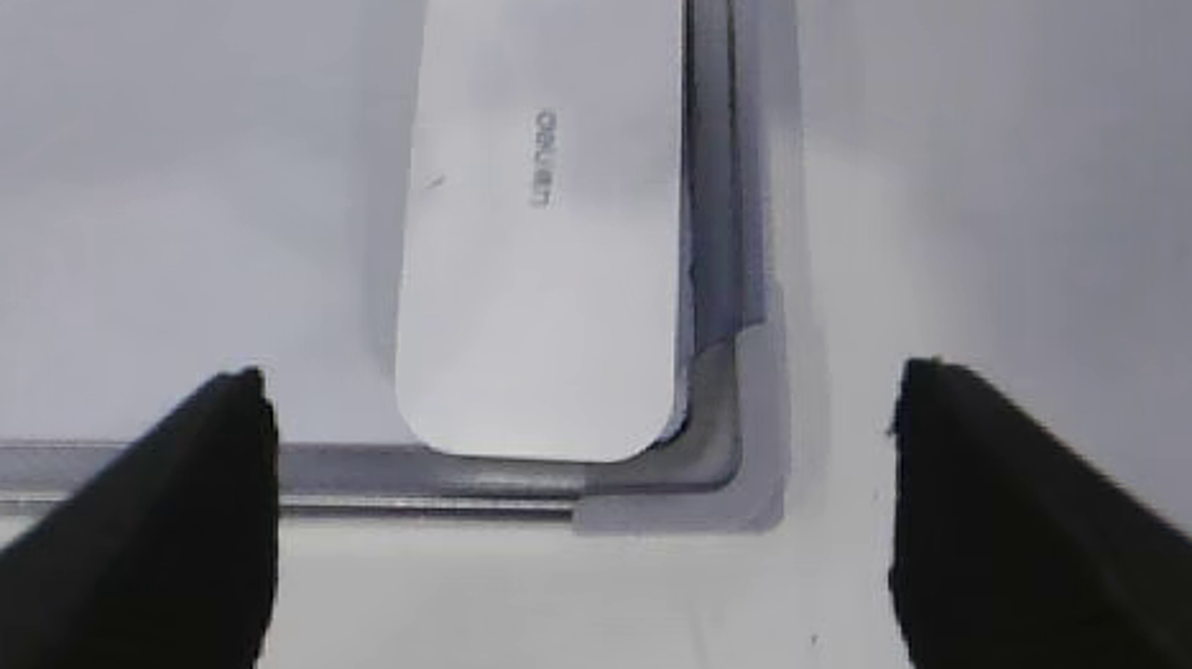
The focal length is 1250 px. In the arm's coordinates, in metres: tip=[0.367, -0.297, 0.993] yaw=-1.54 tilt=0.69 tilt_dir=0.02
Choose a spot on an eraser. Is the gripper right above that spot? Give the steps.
Eraser: at (542, 218)
Going straight down, the gripper lands at: (562, 486)
Gap right in the picture: about -0.004 m
Gap up in the picture: about 0.057 m
Picture right, in the arm's axes = (cos(yaw), sin(yaw)) = (cos(-1.54), sin(-1.54)) = (0.031, -1.000)
Picture up, in the arm's axes = (-sin(yaw), cos(yaw)) = (1.000, 0.031)
Move = gap right * picture right + gap up * picture up = -0.004 * (0.031, -1.000) + 0.057 * (1.000, 0.031) = (0.057, 0.006) m
New position = tip + move = (0.367, -0.297) + (0.057, 0.006) = (0.424, -0.291) m
Distance to move = sqrt(0.057^2 + 0.006^2) = 0.057 m
Lined up (within 0.02 m)? 0.057 >= 0.02, so no
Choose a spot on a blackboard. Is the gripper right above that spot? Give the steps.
Blackboard: at (151, 1)
Going straight down, the gripper lands at: (562, 486)
Gap right in the picture: about -0.108 m
Gap up in the picture: about 0.127 m
Picture right, in the arm's axes = (cos(yaw), sin(yaw)) = (cos(-1.54), sin(-1.54)) = (0.031, -1.000)
Picture up, in the arm's axes = (-sin(yaw), cos(yaw)) = (1.000, 0.031)
Move = gap right * picture right + gap up * picture up = -0.108 * (0.031, -1.000) + 0.127 * (1.000, 0.031) = (0.124, 0.112) m
New position = tip + move = (0.367, -0.297) + (0.124, 0.112) = (0.491, -0.185) m
Distance to move = sqrt(0.124^2 + 0.112^2) = 0.167 m
Lined up (within 0.02 m)? 0.167 >= 0.02, so no
